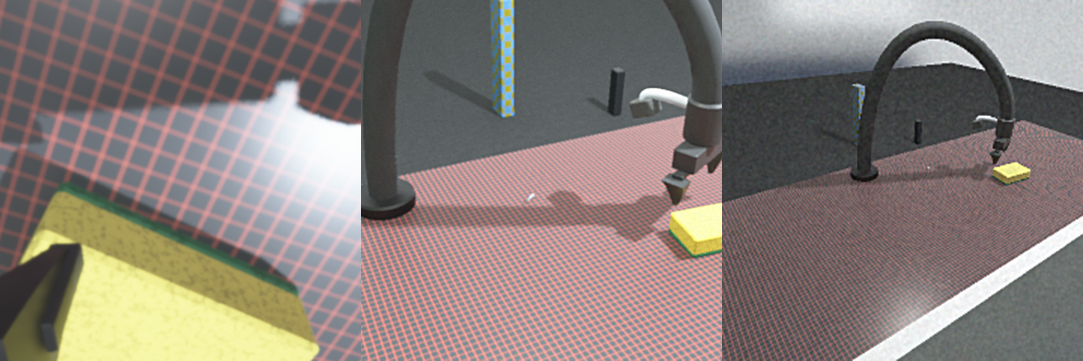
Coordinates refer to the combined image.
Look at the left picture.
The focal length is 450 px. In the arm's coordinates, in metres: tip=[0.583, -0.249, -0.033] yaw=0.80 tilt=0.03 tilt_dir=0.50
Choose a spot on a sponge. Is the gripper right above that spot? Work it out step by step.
Sponge: at (165, 296)
Spot straight below the gripper: (246, 172)
Error right in the picture ≈ -0.029 m
Error up in the picture ≈ -0.024 m
Picture right, in the arm's axes = (cos(yaw), sin(yaw)) = (cos(0.80), sin(0.80)) = (0.697, 0.717)
Picture up, in the arm's axes = (-sin(yaw), cos(yaw)) = (-0.717, 0.697)
Move = error right × picture right + error up × picture up = -0.029 × (0.697, 0.717) + (-0.024) × (-0.717, 0.697) = (-0.003, -0.038) m
New position = tip + move = (0.583, -0.249) + (-0.003, -0.038) = (0.580, -0.287) m
Length of the move = √((-0.003)² + (-0.038)²) = 0.038 m
Lined up (within 0.02 m)? 0.038 ≥ 0.02, so no
